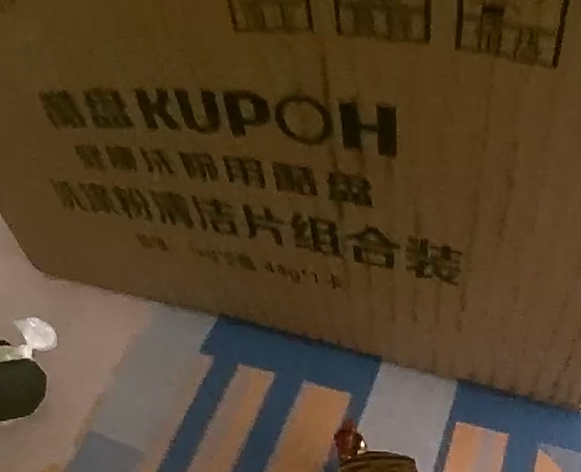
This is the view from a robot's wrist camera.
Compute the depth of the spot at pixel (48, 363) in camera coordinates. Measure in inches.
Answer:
The camera is separated from the spot at pixel (48, 363) by 7.6 inches.
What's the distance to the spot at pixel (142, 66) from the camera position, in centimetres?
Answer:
In camera coordinates, the spot at pixel (142, 66) has a depth of 12.0 centimetres.
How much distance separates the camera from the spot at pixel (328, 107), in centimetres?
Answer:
The spot at pixel (328, 107) lies at roughly 10.7 centimetres from the camera.
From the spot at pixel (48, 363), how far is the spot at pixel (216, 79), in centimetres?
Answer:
Going straight from the spot at pixel (48, 363) to the spot at pixel (216, 79) covers 13.6 centimetres.
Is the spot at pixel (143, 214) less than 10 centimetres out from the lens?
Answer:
No
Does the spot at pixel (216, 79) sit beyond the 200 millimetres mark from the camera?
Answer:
No
